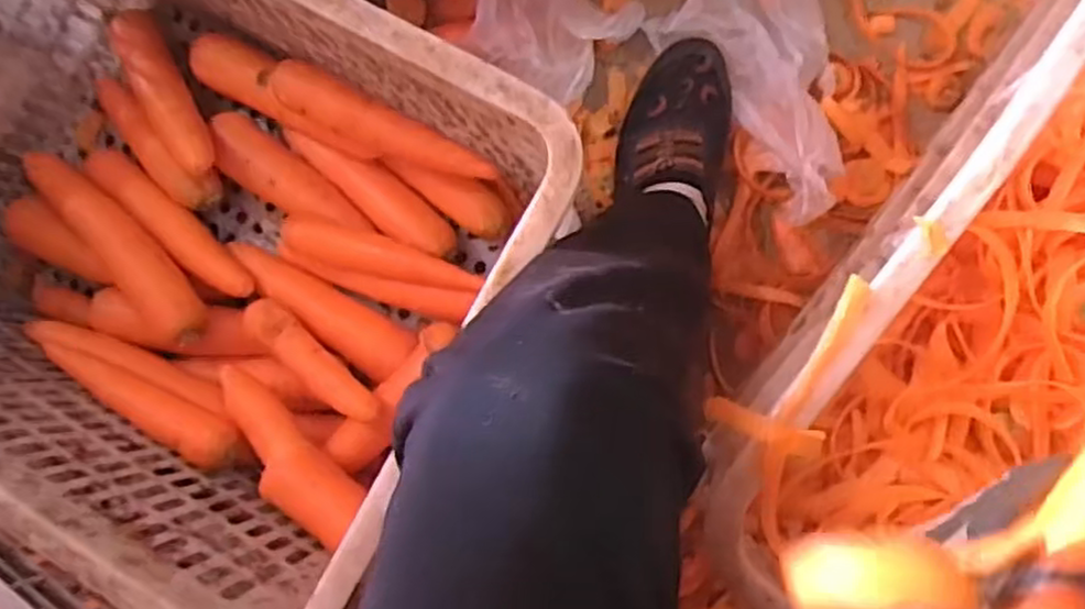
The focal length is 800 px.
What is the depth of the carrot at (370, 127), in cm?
61.9
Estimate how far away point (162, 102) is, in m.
0.658
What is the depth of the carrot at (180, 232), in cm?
67.6
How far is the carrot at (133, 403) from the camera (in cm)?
60.5
